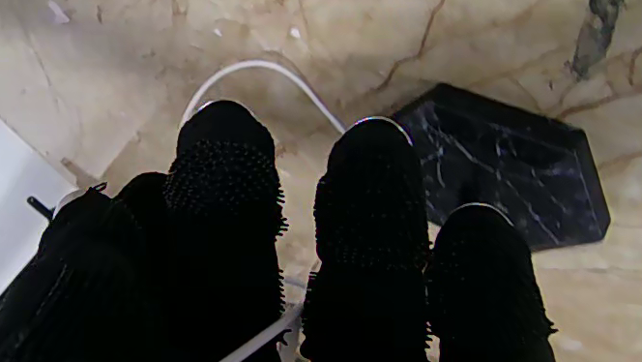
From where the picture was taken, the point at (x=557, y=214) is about 8.7 inches away.
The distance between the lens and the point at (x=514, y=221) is 9.4 inches.
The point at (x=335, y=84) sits 9.9 inches from the camera.
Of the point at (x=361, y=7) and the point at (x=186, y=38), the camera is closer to the point at (x=361, y=7).
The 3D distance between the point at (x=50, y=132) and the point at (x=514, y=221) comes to 21.5 inches.
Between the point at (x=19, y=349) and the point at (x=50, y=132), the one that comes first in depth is the point at (x=19, y=349).
